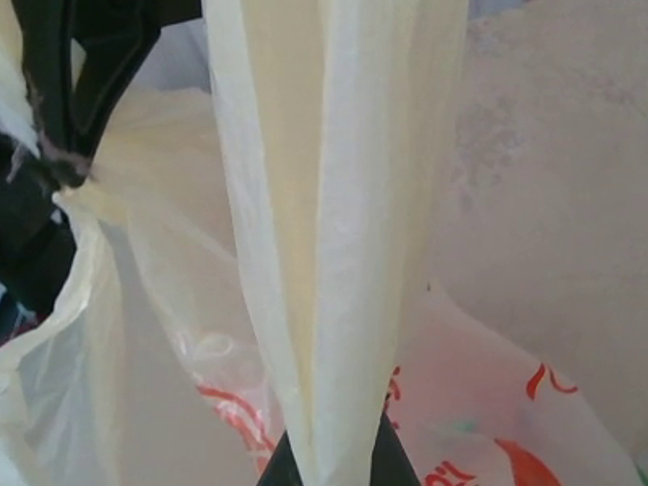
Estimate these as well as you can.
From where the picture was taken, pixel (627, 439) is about 13.2 inches away.
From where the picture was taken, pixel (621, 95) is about 20.5 inches away.
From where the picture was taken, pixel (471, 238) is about 18.3 inches away.
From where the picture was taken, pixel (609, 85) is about 21.0 inches away.
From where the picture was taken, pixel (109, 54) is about 7.1 inches away.
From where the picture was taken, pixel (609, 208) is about 17.4 inches away.
